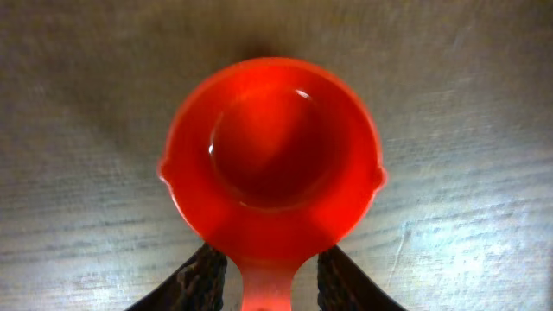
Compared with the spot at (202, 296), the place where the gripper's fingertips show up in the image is higher.
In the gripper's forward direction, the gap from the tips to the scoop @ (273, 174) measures 2.1 centimeters.
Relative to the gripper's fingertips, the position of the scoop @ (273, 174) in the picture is higher.
